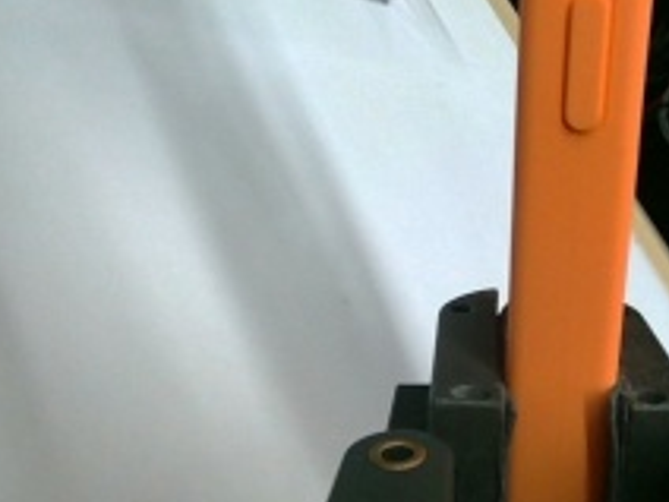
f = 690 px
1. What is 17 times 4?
It's 68
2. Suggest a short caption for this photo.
Orange object held between dark gripper jaws
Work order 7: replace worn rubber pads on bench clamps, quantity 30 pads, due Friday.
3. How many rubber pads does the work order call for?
The work order calls for 30 pads.
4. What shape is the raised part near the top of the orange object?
It is a long, narrow bar with a rounded end.
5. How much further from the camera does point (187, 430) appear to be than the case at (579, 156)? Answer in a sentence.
Point (187, 430) is 9.7 cm farther back.
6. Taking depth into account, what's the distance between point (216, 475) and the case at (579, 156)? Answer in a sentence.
It's about 12.5 cm.
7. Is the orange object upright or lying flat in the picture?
It appears upright in the picture.
